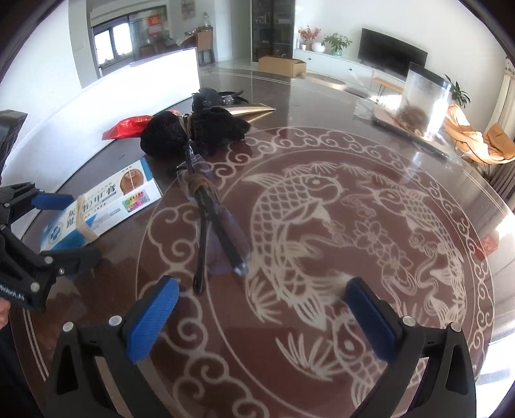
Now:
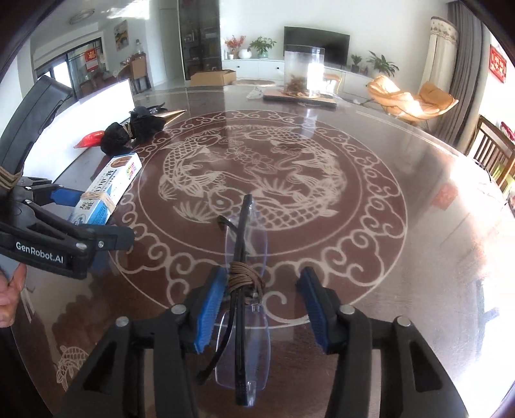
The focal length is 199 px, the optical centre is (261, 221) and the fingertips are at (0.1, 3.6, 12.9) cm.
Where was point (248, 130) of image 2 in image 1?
[376, 184]
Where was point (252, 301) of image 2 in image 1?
out of view
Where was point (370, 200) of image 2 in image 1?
[475, 336]
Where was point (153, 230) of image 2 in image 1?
[239, 375]
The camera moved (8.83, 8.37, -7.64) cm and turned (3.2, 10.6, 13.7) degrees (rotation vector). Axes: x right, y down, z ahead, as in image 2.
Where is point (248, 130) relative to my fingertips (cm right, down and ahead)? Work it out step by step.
Same point in image 1: (376, 184)
Lens distortion: too large to triangulate
Depth by eye ≈ 26.8 cm
Right of the camera ≈ -1.8 cm
Down from the camera ≈ -13.3 cm
Offset = (right, down, depth) − fingertips = (-1.8, -13.3, 26.8) − (0.1, 3.6, 12.9) = (-1.9, -16.9, 13.9) cm
Between the fingers? no
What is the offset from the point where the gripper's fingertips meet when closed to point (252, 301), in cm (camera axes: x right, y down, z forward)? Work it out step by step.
Same point in image 1: out of view, so can't triangulate
Depth by eye ≈ 11.2 cm
Right of the camera ≈ -0.5 cm
Down from the camera ≈ 4.8 cm
Offset = (right, down, depth) − fingertips = (-0.5, 4.8, 11.2) − (0.1, 3.6, 12.9) = (-0.6, 1.2, -1.7) cm
Between the fingers? yes
